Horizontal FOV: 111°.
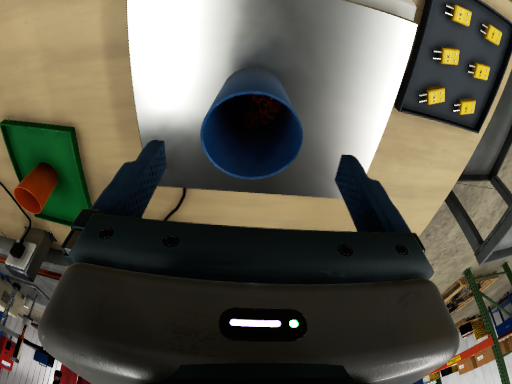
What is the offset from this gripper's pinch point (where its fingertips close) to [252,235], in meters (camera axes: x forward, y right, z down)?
(-0.087, 0.001, 0.033)

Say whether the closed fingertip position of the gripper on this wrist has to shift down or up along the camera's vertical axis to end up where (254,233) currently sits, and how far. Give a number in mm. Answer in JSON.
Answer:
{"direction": "down", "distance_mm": 32}

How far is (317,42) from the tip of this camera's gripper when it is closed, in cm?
14.0

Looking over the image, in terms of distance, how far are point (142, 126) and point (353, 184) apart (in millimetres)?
233

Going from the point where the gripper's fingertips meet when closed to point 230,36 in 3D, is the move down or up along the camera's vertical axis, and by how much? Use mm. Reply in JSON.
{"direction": "up", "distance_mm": 120}

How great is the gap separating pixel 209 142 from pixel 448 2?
38.8cm

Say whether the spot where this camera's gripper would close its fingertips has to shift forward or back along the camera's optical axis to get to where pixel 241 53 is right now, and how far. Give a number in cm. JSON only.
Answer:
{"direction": "forward", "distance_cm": 5.7}

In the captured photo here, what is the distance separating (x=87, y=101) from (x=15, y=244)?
0.485 m

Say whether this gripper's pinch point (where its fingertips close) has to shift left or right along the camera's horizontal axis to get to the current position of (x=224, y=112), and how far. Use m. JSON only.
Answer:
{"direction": "left", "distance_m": 0.029}

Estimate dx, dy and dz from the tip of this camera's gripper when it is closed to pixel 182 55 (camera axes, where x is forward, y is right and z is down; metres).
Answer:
(0.056, -0.067, -0.108)

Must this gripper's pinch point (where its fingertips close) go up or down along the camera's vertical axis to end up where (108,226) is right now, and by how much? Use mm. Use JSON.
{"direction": "down", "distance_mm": 31}

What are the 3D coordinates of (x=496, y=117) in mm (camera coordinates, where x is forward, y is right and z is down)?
(1073, 1444, -447)

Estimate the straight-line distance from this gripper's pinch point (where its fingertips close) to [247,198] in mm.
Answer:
334

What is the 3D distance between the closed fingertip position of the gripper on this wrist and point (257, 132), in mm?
99

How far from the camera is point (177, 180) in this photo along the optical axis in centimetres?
32.2

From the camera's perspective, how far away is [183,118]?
0.265 m

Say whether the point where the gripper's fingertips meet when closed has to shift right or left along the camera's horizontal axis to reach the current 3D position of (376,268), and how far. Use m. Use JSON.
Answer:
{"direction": "right", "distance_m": 0.036}

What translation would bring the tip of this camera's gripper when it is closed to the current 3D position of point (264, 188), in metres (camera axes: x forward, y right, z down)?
(0.169, 0.013, 0.016)

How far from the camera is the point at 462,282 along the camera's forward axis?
2.699 meters

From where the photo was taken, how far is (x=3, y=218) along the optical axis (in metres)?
0.557
